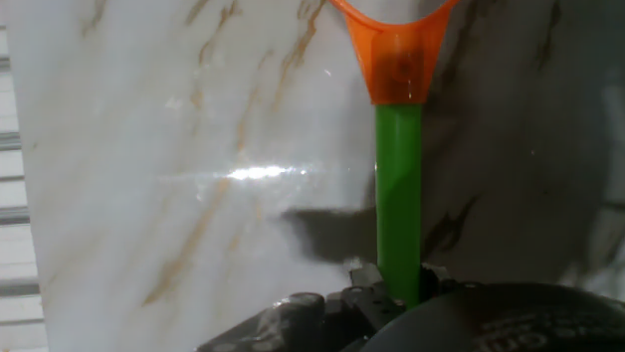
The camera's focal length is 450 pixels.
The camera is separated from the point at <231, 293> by 281 millimetres.
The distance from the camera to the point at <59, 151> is 276 millimetres.
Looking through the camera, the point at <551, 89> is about 271 millimetres away.
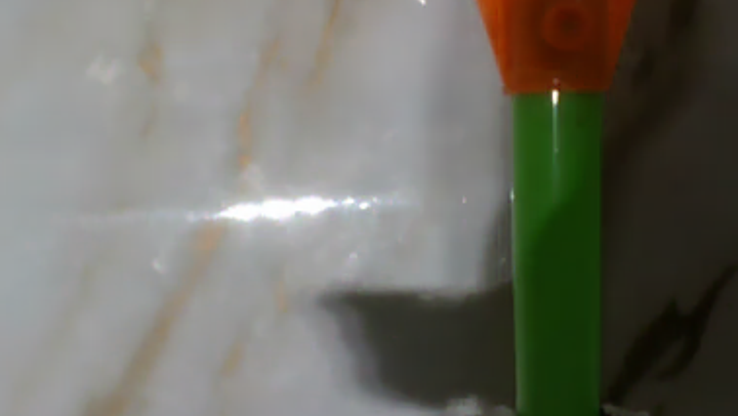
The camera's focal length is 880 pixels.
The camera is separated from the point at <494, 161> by 253 millimetres.
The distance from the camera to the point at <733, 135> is 251 millimetres.
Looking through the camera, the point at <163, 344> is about 260 millimetres away.
